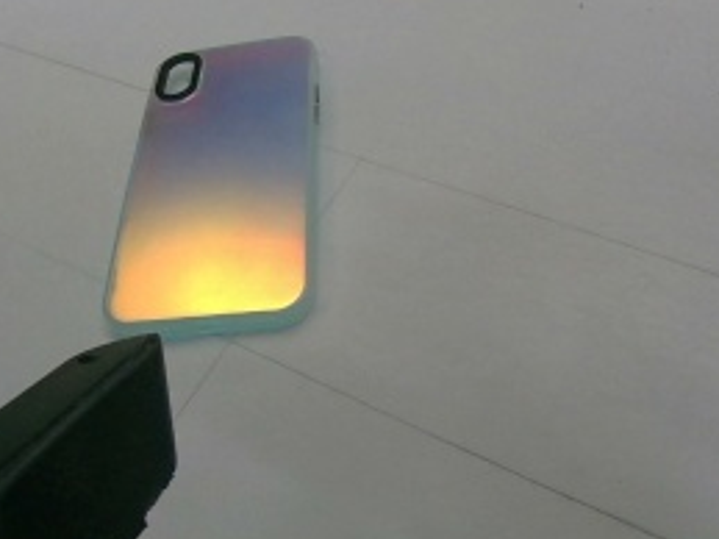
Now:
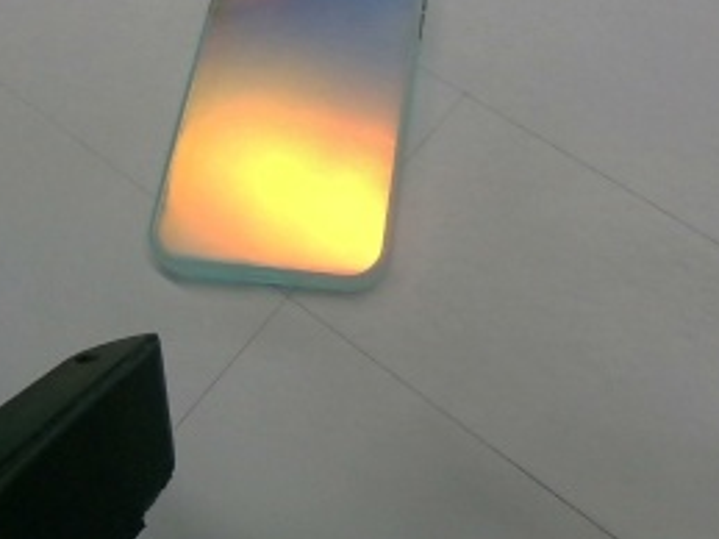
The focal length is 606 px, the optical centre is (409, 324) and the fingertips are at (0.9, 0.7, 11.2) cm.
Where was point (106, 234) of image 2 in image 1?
[65, 318]
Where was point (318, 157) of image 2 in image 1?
[242, 224]
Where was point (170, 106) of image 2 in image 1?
[114, 211]
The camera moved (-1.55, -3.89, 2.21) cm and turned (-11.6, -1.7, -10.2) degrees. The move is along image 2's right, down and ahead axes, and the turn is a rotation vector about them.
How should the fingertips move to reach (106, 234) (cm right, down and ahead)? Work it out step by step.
Match in image 1: (65, 318)
Lens distortion: small
With the camera's turn undone = (65, 318) rotated by (11.6, 1.7, 10.2) degrees = (95, 134)
Shift in y = 134 - 234 = -100 px
Pixels from centre = 134 - 324 = -190 px
Depth = (focal length * move down - pixels from centre * move ahead) / shift = (606 * (-3.89) - (-190) * 2.21) / (-100) = (-2357.34 - (-419.9)) / (-100) = -1937.44 / (-100) = 19.4 cm
Right of the camera = (x - centre x) * depth / focal length = (106 - 409) * 19.4 / 606 = -9.7 cm
Down from the camera = (y - centre y) * depth / focal length = (234 - 324) * 19.4 / 606 = -2.9 cm
Offset = (right, down, depth) - fingertips = (-9.7, -2.9, 19.4) - (0.9, 0.7, 11.2) = (-10.6, -3.6, 8.2) cm
Is that point where the fingertips would close? no
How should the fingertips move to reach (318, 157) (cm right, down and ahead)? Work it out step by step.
Match in image 1: (242, 224)
Lens distortion: small
With the camera's turn undone = (242, 224) rotated by (11.6, 1.7, 10.2) degrees = (284, 65)
Shift in y = 65 - 157 = -92 px
Pixels from centre = 65 - 324 = -259 px
Depth = (focal length * move down - pixels from centre * move ahead) / shift = (606 * (-3.89) - (-259) * 2.21) / (-92) = (-2357.34 - (-572.39)) / (-92) = -1784.95 / (-92) = 19.4 cm
Right of the camera = (x - centre x) * depth / focal length = (318 - 409) * 19.4 / 606 = -2.9 cm
Down from the camera = (y - centre y) * depth / focal length = (157 - 324) * 19.4 / 606 = -5.3 cm
Offset = (right, down, depth) - fingertips = (-2.9, -5.3, 19.4) - (0.9, 0.7, 11.2) = (-3.8, -6.0, 8.2) cm
Is that point where the fingertips would close? no
